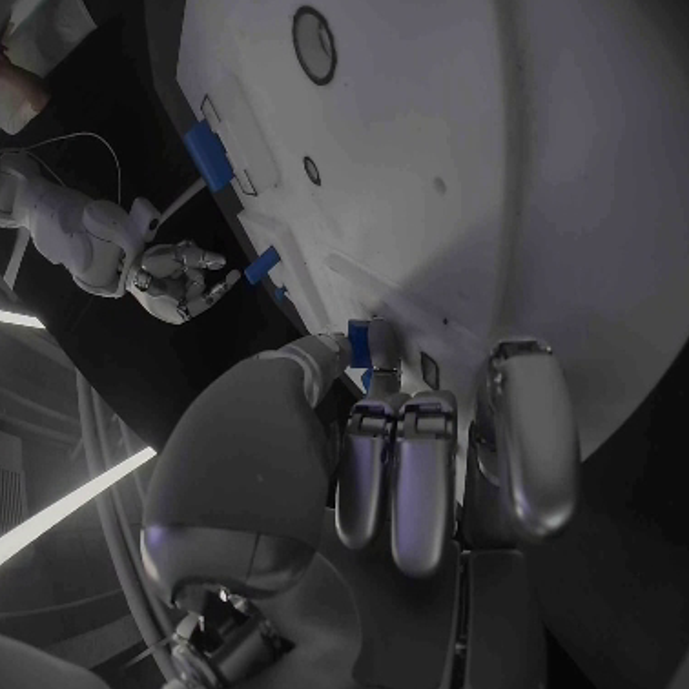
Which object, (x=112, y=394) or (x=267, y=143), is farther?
(x=112, y=394)

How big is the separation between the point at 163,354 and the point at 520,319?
4.264ft

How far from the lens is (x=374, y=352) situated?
13.5 cm

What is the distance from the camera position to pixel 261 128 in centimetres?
13.4

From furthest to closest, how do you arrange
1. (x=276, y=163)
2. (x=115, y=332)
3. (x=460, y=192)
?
(x=115, y=332) > (x=276, y=163) > (x=460, y=192)

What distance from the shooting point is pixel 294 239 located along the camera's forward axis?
0.698 feet

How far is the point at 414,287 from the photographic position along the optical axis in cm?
9.7

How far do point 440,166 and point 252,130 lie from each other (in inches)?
5.46

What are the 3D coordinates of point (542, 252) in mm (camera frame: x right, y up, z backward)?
(52, 20, -51)

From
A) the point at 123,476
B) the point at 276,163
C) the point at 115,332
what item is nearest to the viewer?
the point at 276,163

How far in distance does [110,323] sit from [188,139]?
1106 millimetres

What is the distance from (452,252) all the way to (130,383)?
55.28 inches

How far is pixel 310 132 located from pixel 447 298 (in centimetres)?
7.6

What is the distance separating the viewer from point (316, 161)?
0.326 feet

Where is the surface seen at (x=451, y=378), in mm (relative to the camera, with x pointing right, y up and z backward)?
(50, -12, -109)

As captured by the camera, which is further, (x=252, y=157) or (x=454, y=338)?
(x=252, y=157)

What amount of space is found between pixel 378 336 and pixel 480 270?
0.07 metres

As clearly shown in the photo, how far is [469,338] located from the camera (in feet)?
0.32

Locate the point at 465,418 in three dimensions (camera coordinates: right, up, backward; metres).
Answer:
(0.063, -0.030, -0.117)

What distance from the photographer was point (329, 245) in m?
0.16

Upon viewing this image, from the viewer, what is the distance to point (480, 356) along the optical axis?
3.58 inches

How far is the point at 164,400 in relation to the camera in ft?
3.47

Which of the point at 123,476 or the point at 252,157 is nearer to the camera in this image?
the point at 252,157
